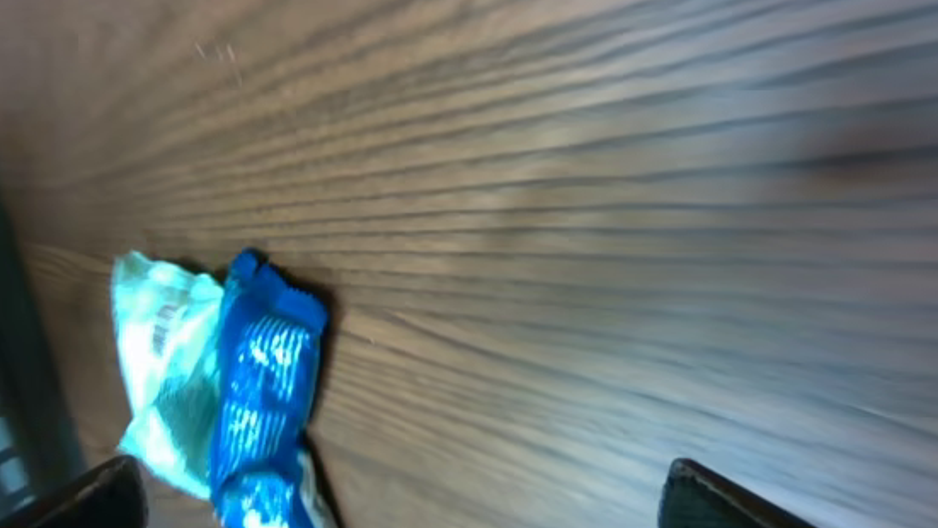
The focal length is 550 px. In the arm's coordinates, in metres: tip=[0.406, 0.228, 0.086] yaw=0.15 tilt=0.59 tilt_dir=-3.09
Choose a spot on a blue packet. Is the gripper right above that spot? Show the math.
Blue packet: pixel (274, 516)
Spot straight below the gripper: (574, 308)
Gap right in the picture ~ -0.115 m
Gap up in the picture ~ -0.122 m
Picture right, in the arm's axes = (cos(yaw), sin(yaw)) = (cos(0.15), sin(0.15)) = (0.989, 0.149)
Picture up, in the arm's axes = (-sin(yaw), cos(yaw)) = (-0.149, 0.989)
Move = gap right * picture right + gap up * picture up = -0.115 * (0.989, 0.149) + (-0.122) * (-0.149, 0.989) = (-0.096, -0.138) m
Target = tip + move = (0.406, 0.228) + (-0.096, -0.138) = (0.310, 0.090) m
Length of the move = sqrt((-0.096)**2 + (-0.138)**2) = 0.168 m
Lined up (within 0.02 m)? 0.168 >= 0.02, so no
